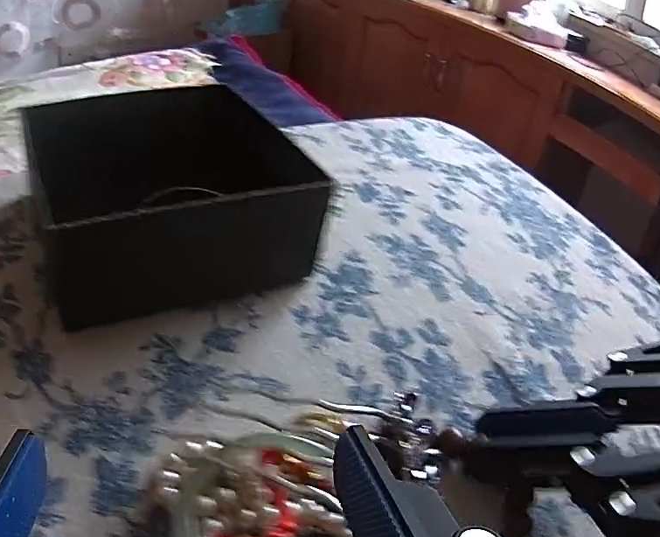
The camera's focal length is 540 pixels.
- Is it more than 0.3 metres from the camera to point x=352, y=394?
A: Yes
B: No
- B
- In this picture, how far from the camera is point x=456, y=76?
A: 4.69 metres
B: 2.60 metres
C: 8.46 metres
D: 1.44 metres
- D
- what depth is point x=307, y=8 at
A: 0.47 metres
B: 1.15 metres
C: 0.73 metres
D: 1.79 metres
- D
- Figure out whether point x=330, y=254 or point x=147, y=7 is nearer the camera.
A: point x=147, y=7
B: point x=330, y=254
- B
- I'd like the distance from the camera to point x=212, y=63.
A: 2.22 metres
B: 0.81 metres
C: 1.34 metres
- C
